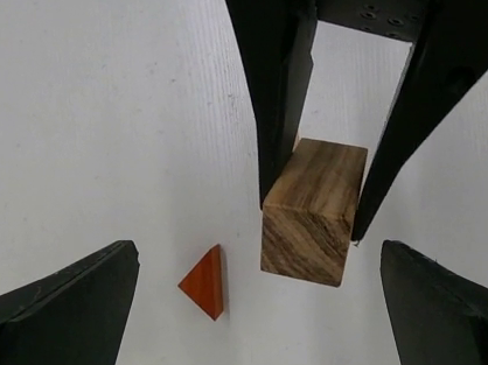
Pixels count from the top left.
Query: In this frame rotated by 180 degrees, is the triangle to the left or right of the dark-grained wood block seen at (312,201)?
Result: Right.
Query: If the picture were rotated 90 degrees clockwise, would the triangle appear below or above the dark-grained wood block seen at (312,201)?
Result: Above.
